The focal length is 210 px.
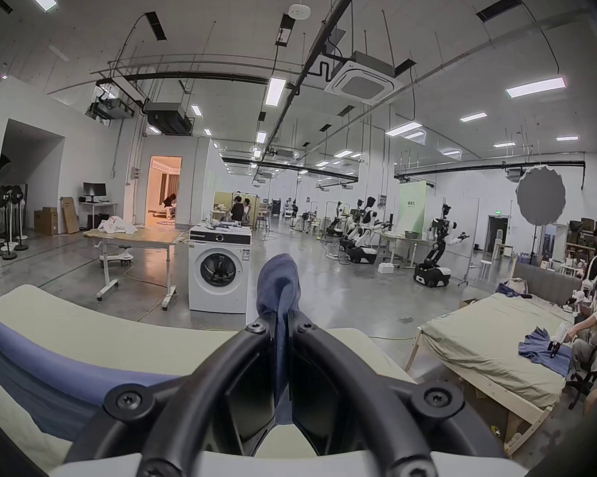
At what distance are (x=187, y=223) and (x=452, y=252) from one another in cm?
737.5

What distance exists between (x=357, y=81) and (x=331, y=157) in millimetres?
5906

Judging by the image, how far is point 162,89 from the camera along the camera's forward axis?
5.232 m

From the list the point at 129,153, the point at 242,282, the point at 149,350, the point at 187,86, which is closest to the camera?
the point at 149,350

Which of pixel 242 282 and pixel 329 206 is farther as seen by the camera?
pixel 329 206

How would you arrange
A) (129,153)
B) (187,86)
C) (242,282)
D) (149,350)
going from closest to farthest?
(149,350)
(242,282)
(129,153)
(187,86)

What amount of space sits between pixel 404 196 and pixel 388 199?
174.3 cm

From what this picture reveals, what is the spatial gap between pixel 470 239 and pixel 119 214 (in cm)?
901.8

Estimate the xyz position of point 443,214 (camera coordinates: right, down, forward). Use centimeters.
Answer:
(279.6, -39.8, 346.4)

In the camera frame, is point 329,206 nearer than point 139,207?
No

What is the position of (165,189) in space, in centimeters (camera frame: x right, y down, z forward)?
(-470.4, -166.9, 638.2)

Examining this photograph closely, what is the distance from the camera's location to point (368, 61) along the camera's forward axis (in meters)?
2.337

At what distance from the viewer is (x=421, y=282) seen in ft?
11.685

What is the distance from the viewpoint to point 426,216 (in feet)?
15.163

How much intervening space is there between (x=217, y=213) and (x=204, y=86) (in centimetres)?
468.4

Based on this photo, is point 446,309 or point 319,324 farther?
point 446,309

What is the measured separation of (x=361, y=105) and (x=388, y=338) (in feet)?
25.228

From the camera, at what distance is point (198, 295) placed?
1.894m

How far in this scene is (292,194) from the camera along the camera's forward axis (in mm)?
8127

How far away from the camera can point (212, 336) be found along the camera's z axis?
2.677ft

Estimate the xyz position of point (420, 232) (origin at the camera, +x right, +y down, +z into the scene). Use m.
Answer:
(2.870, -0.089, 4.499)

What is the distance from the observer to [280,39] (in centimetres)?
361.7

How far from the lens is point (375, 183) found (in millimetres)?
6751
